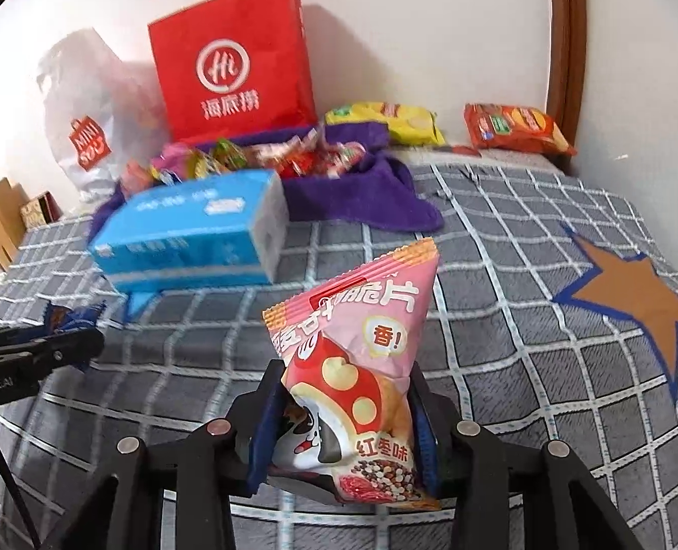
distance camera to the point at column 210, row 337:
0.187 m.
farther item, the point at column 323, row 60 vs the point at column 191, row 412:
The point at column 323, row 60.
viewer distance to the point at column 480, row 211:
0.266 m.
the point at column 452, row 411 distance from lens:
0.082 m.
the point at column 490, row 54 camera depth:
0.415 m.
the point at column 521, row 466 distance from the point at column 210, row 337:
0.183 m.
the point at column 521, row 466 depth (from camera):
0.059 m.
